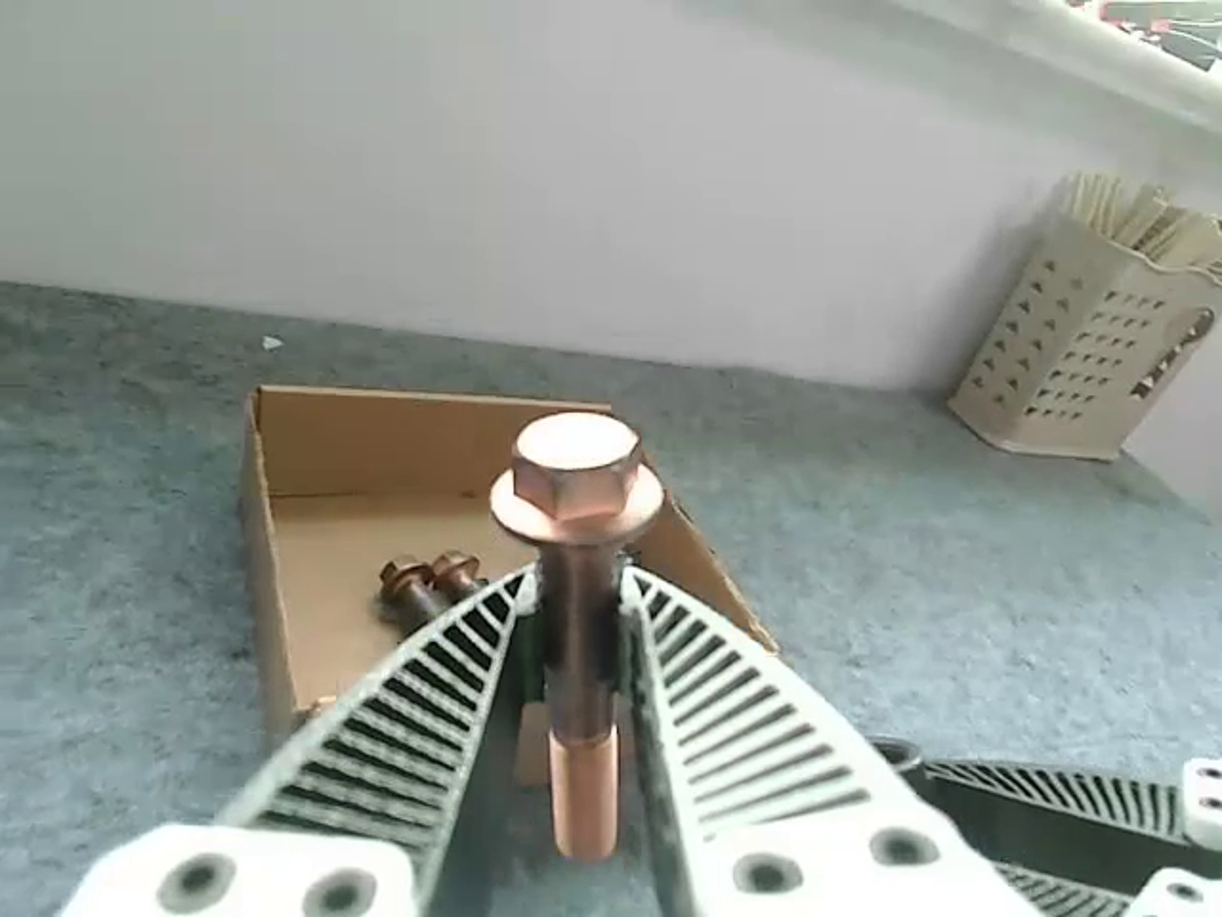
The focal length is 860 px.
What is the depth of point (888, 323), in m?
0.614
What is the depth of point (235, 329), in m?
0.435
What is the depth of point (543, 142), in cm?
45.0
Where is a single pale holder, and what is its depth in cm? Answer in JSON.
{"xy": [1079, 325], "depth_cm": 57.6}
